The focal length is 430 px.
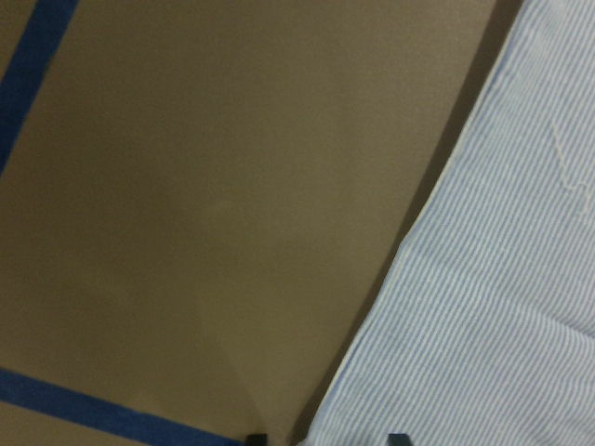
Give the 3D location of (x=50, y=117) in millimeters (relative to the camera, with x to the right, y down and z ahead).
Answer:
(-73, -32, 128)

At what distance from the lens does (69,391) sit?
136mm

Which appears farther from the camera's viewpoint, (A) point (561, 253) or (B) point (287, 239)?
(A) point (561, 253)

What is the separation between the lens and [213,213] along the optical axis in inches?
5.51

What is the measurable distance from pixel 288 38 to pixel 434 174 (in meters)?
0.068

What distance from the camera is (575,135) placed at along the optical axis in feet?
0.535

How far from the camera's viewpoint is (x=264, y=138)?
14.1cm

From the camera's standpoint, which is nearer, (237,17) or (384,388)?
(237,17)

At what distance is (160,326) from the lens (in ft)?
0.459

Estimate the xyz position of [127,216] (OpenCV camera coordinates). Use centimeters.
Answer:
(-5.3, -0.3, 13.5)

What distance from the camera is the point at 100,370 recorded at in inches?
5.42

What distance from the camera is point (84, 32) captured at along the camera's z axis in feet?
0.417

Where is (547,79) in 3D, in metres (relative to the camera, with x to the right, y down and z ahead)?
(0.091, -0.054, 0.158)

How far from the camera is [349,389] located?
15.4 centimetres

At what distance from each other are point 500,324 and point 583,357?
0.041 meters

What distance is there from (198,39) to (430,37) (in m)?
0.078

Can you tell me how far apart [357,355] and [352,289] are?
24 millimetres

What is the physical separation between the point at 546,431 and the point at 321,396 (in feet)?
0.317

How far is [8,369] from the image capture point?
132 mm

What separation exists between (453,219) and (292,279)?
0.062 metres
